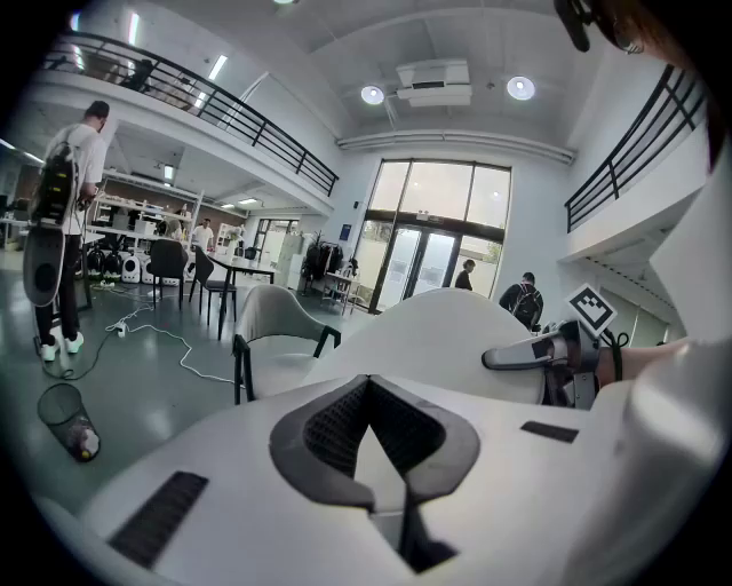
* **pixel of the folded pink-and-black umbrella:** Not visible
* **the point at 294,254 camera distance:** 4.62 meters
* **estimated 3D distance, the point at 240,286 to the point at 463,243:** 5.04 meters
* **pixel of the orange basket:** Can't see any orange basket
